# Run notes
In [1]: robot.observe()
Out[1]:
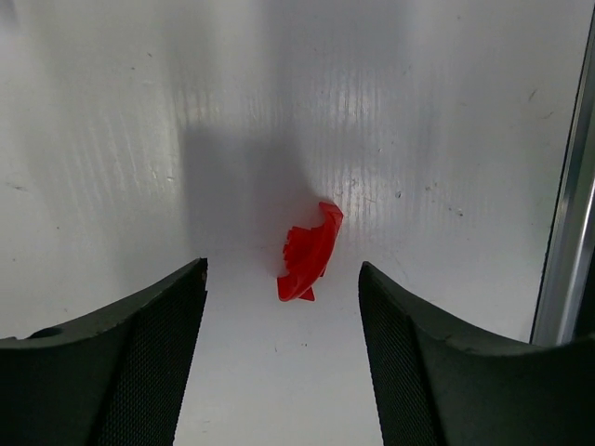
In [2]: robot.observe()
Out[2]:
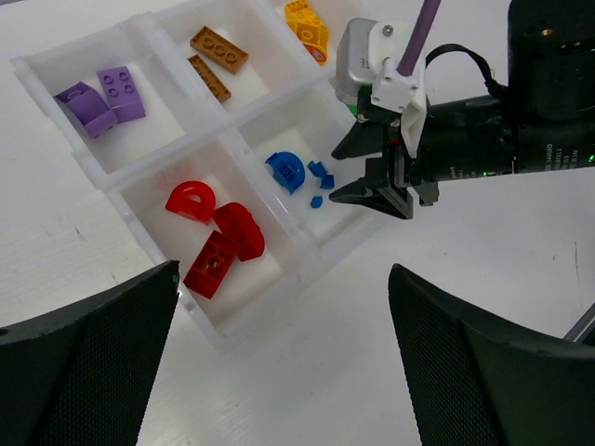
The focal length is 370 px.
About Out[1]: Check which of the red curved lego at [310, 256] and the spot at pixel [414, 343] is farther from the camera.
Probably the red curved lego at [310, 256].
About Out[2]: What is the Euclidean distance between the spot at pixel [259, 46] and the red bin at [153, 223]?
It comes to 23.6 cm.
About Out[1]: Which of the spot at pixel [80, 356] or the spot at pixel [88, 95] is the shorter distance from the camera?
That would be the spot at pixel [80, 356].
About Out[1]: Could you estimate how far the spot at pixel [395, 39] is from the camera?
The spot at pixel [395, 39] sits about 16.1 cm away.
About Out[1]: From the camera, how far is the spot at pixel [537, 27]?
Somewhere near 16.5 cm.
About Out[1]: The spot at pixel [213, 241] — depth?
The spot at pixel [213, 241] sits about 18.4 cm away.
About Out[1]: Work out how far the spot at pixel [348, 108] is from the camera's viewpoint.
About 16.9 cm.
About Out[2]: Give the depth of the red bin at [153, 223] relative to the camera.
Somewhere near 38.0 cm.
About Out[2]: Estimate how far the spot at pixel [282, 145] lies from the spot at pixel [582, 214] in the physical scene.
Just about 50.2 cm.
